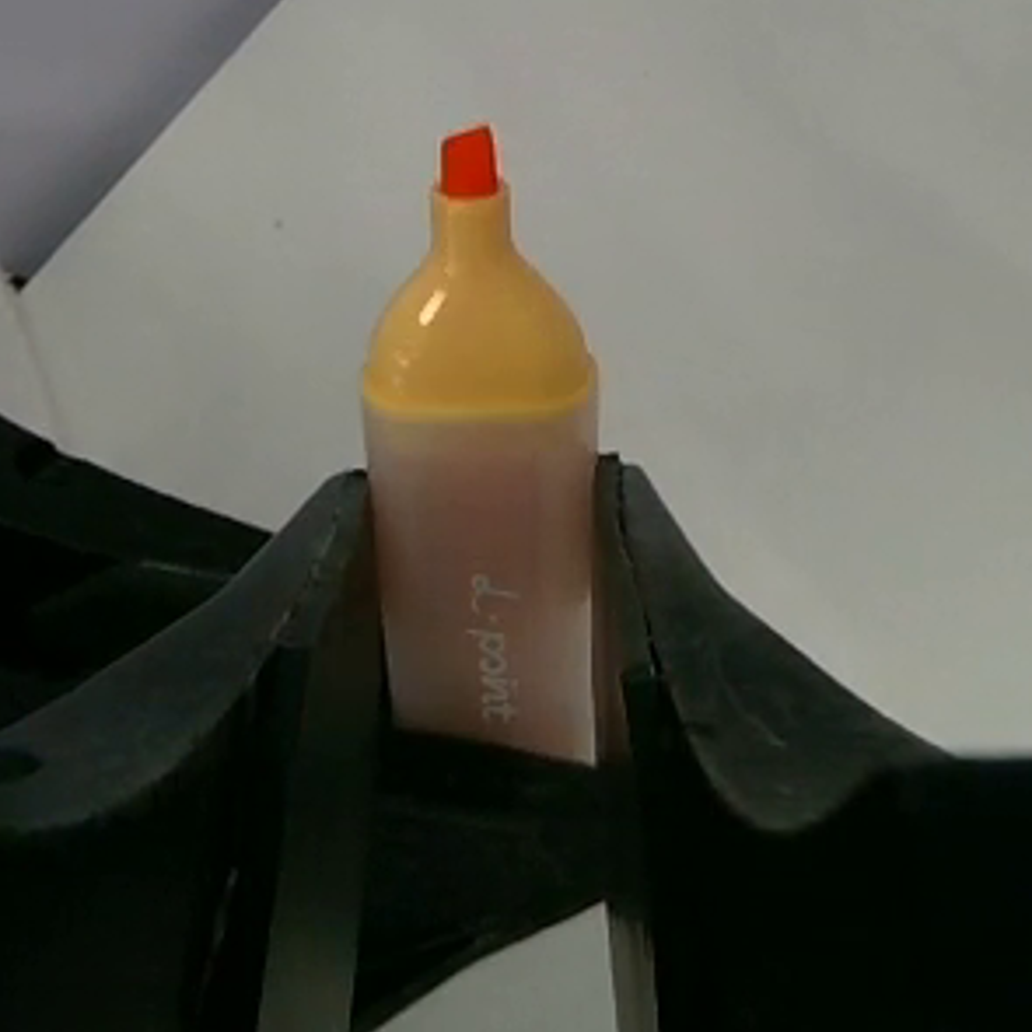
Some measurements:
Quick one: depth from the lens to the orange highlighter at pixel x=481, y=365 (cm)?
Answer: Approx. 13.2 cm
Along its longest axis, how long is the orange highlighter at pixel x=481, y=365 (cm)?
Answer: Approx. 6.4 cm
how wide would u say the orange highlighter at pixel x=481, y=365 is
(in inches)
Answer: Approx. 0.9 in
